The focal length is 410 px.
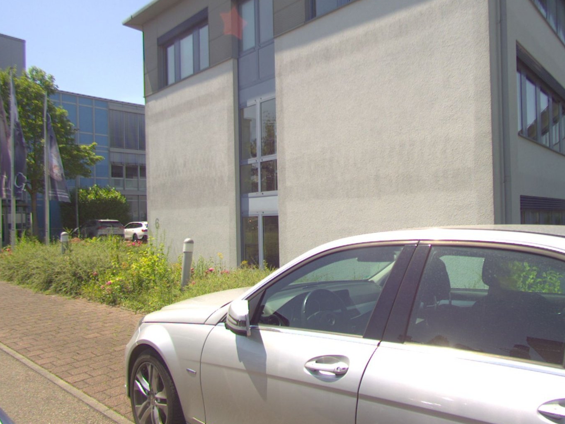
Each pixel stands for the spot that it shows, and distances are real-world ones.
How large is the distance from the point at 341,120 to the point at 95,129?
32.5 m

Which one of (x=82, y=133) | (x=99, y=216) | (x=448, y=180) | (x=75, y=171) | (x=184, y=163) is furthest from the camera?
(x=82, y=133)

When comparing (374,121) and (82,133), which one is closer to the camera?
(374,121)

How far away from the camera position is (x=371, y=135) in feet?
29.5

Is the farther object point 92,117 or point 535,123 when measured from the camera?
point 92,117

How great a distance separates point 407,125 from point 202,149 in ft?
25.0

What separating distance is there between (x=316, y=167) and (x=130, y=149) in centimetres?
3203

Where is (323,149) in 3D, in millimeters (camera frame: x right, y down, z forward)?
(1018, -1461, 9976)

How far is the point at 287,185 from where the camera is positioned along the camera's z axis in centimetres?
1088

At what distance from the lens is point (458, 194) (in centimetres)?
751

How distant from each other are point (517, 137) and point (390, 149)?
252 centimetres

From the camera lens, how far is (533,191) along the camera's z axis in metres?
8.62

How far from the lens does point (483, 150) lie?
23.5ft

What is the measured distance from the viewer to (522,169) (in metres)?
8.16

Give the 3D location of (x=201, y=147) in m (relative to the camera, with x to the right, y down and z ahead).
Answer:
(-2.61, -2.05, 13.88)

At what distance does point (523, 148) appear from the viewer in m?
8.25

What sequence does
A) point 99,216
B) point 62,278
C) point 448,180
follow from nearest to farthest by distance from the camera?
point 448,180 < point 62,278 < point 99,216

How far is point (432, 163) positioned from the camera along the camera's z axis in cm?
792

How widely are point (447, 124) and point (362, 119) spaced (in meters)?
2.05

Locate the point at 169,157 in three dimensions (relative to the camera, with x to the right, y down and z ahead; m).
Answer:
(-4.04, -1.91, 15.45)

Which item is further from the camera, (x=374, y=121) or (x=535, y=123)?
(x=535, y=123)

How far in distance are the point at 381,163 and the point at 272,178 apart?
4565 millimetres

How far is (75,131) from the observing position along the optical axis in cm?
3155
